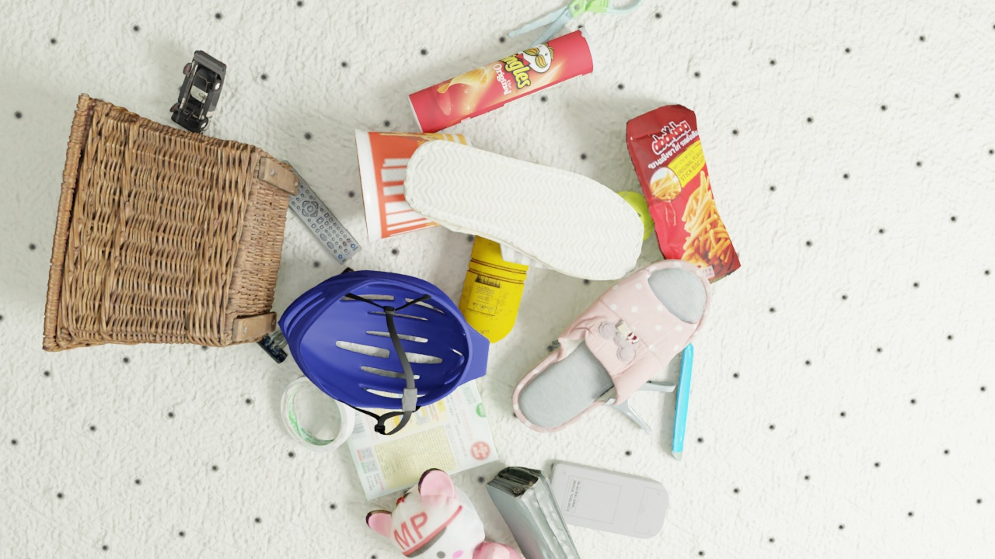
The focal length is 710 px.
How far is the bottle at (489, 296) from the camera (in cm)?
82.8
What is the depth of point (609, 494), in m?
0.881
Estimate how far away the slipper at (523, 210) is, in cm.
75.9
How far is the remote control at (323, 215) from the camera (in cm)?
83.5
